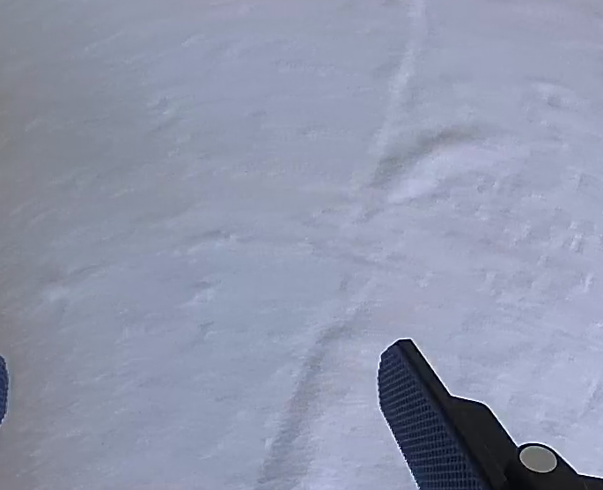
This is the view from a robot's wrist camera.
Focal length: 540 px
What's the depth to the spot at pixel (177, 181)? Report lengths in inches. around 9.0in
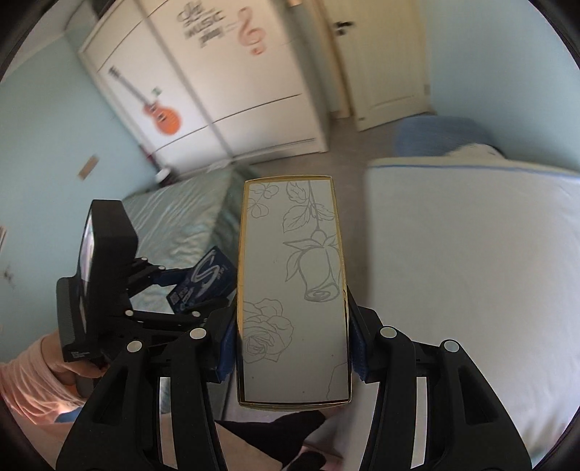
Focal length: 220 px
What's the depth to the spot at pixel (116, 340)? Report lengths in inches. around 3.8in
